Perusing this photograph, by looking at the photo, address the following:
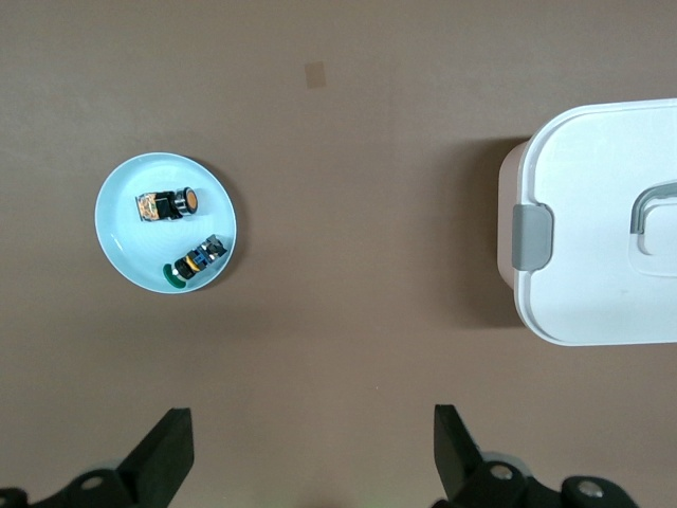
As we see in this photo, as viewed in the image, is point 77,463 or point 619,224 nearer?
point 619,224

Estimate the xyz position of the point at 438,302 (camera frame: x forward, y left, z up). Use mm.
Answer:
(571, -135, -61)

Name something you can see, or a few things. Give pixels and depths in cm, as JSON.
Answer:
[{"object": "blue plate", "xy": [119, 228], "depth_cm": 55.4}]

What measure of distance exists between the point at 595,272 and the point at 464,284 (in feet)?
0.588

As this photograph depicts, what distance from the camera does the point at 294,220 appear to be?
549 mm

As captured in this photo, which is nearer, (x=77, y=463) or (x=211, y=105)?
(x=211, y=105)

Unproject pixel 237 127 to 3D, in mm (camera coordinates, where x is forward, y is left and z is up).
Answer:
(524, 134, 168)

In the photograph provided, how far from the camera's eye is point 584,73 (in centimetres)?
50.3

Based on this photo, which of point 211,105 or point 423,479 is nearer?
point 211,105

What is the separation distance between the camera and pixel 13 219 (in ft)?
1.820

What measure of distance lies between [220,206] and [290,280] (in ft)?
0.447

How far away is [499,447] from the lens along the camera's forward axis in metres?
0.622

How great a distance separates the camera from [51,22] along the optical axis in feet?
1.640

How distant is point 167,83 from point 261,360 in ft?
1.285

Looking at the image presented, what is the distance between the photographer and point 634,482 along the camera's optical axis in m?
0.632

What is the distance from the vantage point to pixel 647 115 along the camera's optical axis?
372 millimetres

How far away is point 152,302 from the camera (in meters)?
0.578

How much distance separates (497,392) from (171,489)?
56.2 cm
